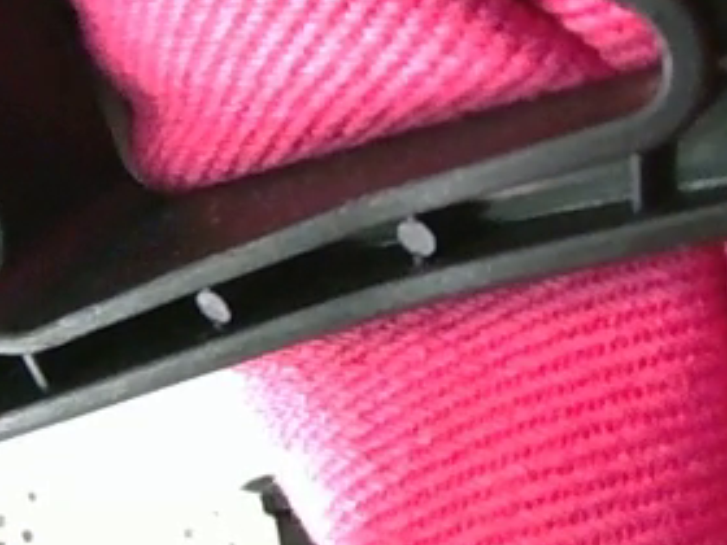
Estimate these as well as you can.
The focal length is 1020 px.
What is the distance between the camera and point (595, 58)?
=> 6.4 centimetres
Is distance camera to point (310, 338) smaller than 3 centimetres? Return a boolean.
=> false
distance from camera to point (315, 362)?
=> 7.4 centimetres
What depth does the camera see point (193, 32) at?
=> 7.1 centimetres
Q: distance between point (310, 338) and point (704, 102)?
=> 3.1 centimetres
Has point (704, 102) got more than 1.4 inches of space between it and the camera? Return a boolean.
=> true
